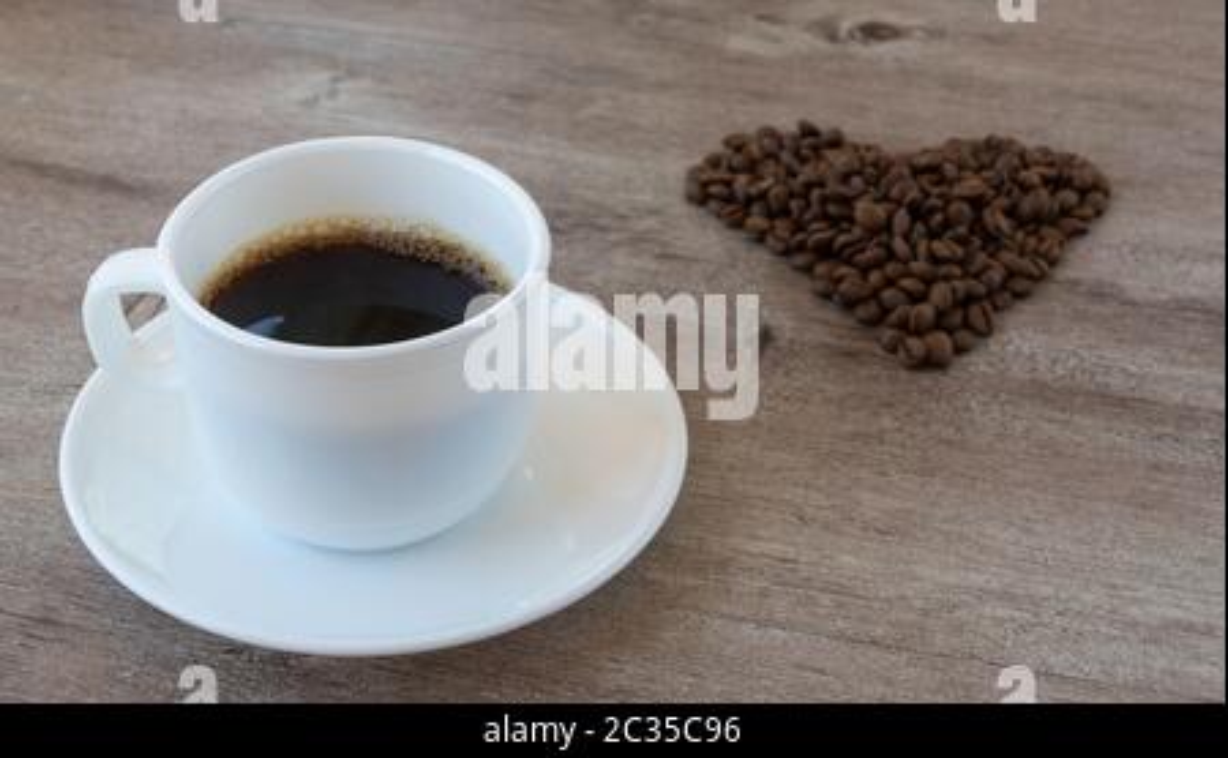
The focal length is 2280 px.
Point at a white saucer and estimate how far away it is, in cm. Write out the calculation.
Pixel: (388, 590)
Edge pixels: (83, 535), (667, 513)
Size in the image = sqrt((667 - 83)^2 + (535 - 513)^2) = 584 px
Actual size: about 13.2 cm
Depth = focal length * actual size / size in the image = 2280 * 13.2 / 584 = 51.5 cm
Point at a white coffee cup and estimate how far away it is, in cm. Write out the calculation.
Pixel: (334, 399)
Edge pixels: (214, 175), (454, 519)
Size in the image = sqrt((454 - 214)^2 + (519 - 175)^2) = 419 px
Actual size: about 9.2 cm
Depth = focal length * actual size / size in the image = 2280 * 9.2 / 419 = 50.1 cm
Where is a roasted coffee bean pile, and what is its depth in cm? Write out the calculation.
Pixel: (904, 224)
Edge pixels: (686, 192), (1079, 235)
Size in the image = sqrt((1079 - 686)^2 + (235 - 192)^2) = 395 px
Actual size: about 11.1 cm
Depth = focal length * actual size / size in the image = 2280 * 11.1 / 395 = 64.1 cm
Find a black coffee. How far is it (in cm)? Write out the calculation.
Pixel: (350, 284)
Edge pixels: (206, 290), (503, 276)
Size in the image = sqrt((503 - 206)^2 + (290 - 276)^2) = 297 px
Actual size: about 6.9 cm
Depth = focal length * actual size / size in the image = 2280 * 6.9 / 297 = 53.0 cm
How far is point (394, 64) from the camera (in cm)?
74.4
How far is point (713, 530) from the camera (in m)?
0.544
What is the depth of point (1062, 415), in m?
0.583
